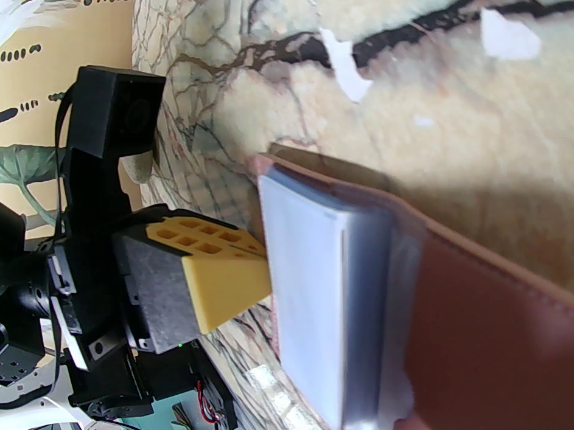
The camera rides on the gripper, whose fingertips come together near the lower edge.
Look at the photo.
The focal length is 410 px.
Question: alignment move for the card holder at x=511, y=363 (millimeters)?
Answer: The offset is 32 millimetres to the right and 24 millimetres up.

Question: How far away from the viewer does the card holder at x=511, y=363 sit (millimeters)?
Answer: The card holder at x=511, y=363 sits about 75 millimetres away.

